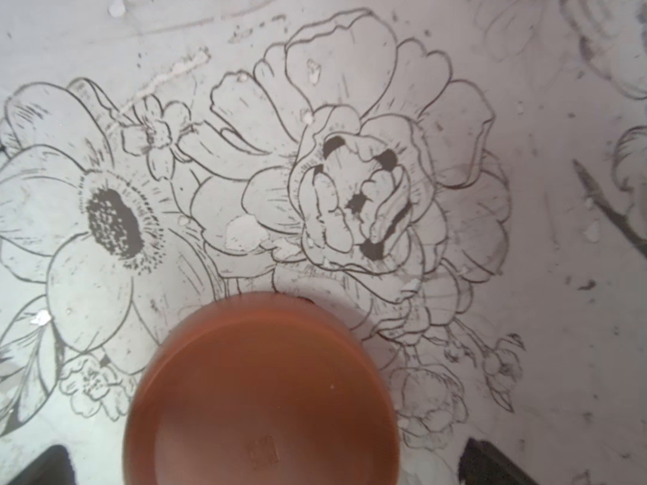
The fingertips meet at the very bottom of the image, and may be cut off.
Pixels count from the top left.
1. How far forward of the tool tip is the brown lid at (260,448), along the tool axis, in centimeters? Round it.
Around 2 cm to go.
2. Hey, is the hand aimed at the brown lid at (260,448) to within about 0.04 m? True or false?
True
